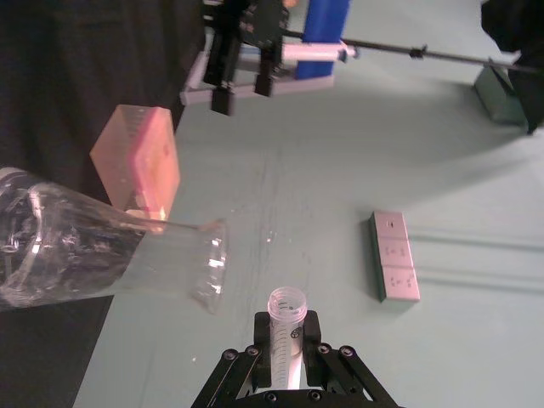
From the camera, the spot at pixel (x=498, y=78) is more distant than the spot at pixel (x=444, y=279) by 47 centimetres.
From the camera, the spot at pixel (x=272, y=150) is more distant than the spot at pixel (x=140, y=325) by 36 centimetres.
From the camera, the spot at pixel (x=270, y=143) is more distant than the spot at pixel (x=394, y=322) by 32 centimetres.
